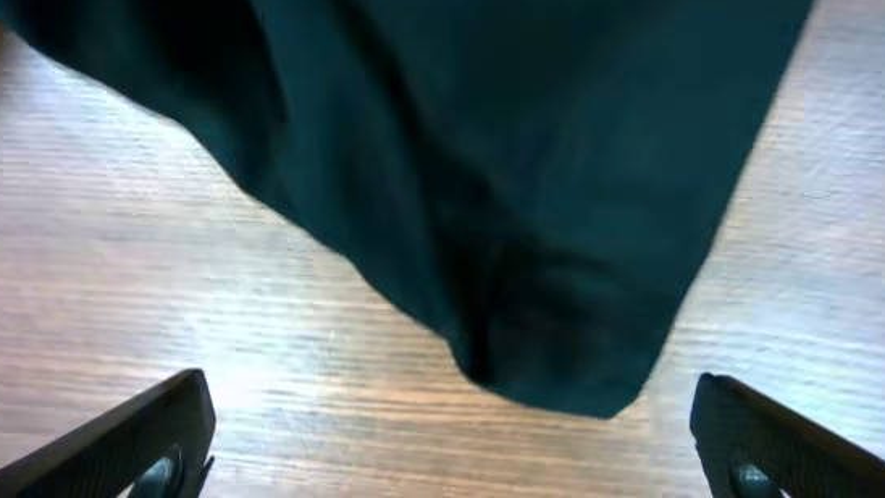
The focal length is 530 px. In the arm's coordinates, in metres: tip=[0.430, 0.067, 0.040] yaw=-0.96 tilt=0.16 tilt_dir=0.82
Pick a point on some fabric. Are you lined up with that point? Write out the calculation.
Fabric: at (473, 84)
Spot straight below the gripper: (469, 289)
Error right in the image ≈ 0.001 m
Error up in the image ≈ 0.053 m
Image right, in the arm's axes = (cos(yaw), sin(yaw)) = (cos(-0.96), sin(-0.96)) = (0.574, -0.819)
Image up, in the arm's axes = (-sin(yaw), cos(yaw)) = (0.819, 0.574)
Move = error right × image right + error up × image up = 0.001 × (0.574, -0.819) + 0.053 × (0.819, 0.574) = (0.044, 0.030) m
Goal = tip + move = (0.430, 0.067) + (0.044, 0.030) = (0.474, 0.097) m
Distance to move = √(0.044² + 0.030²) = 0.053 m
Lined up (within 0.02 m)? 0.053 ≥ 0.02, so no
